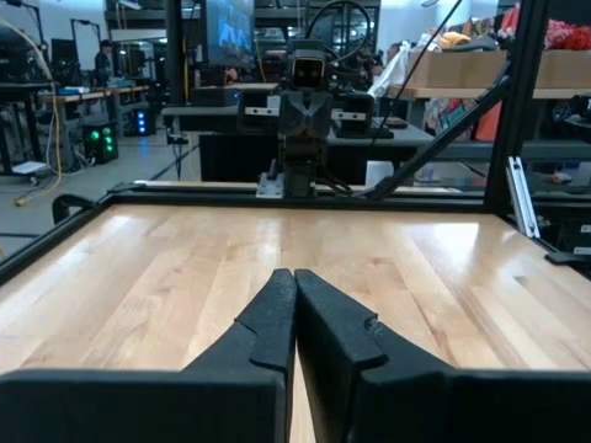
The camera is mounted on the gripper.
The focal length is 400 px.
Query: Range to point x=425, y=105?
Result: 204.8 centimeters
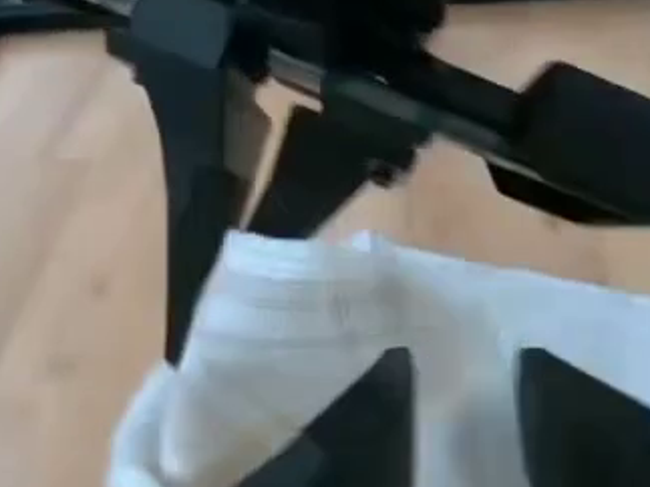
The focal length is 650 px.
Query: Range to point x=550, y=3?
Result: 49.8 centimeters
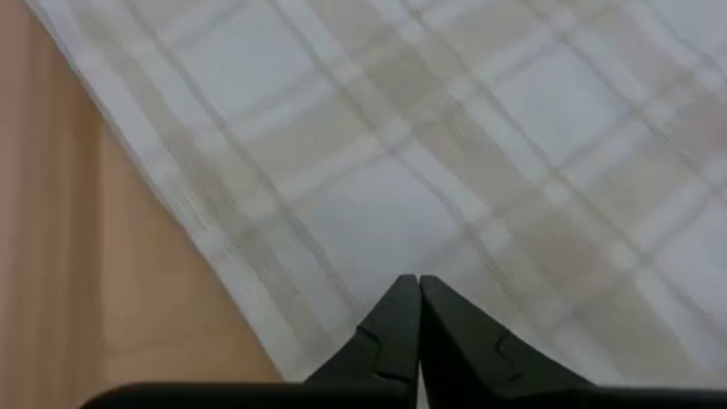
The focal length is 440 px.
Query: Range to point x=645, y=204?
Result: 14.0 centimeters
